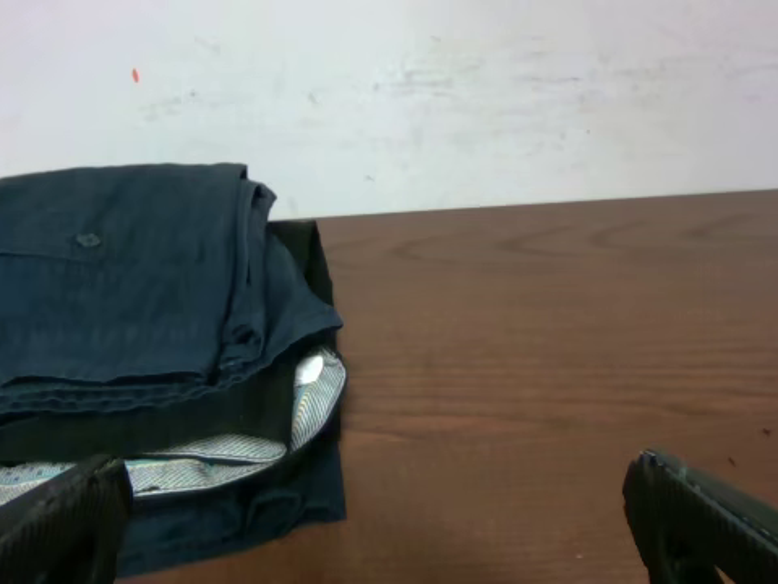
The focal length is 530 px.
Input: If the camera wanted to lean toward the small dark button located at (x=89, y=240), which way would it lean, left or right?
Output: left
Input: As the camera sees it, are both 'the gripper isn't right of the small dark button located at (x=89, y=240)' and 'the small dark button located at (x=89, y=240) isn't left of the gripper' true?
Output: no
